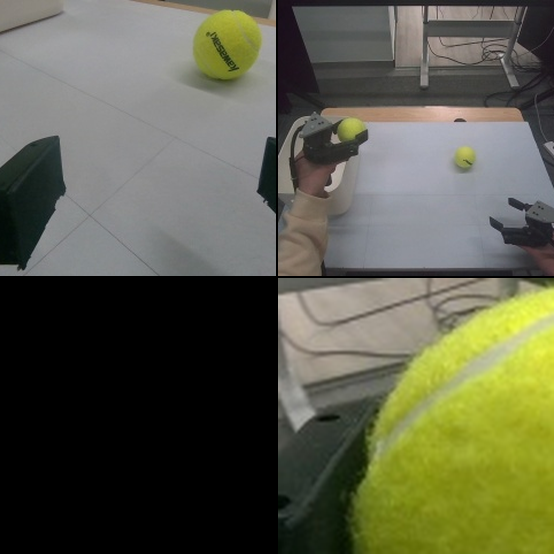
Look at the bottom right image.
How far does the camera sit from the spot at (493, 428)? 7.1 centimeters
Can you tell if the spot at (482, 445) is more than 10 centimeters away from the camera? (Y/N) N
How far back is the spot at (375, 383) relative to the spot at (282, 527), as seen by the camera? 189.1 centimeters
depth from camera for the spot at (313, 363) 207.7 centimeters
is the spot at (400, 344) more distant from the lens than the spot at (471, 499)
(Y/N) Y
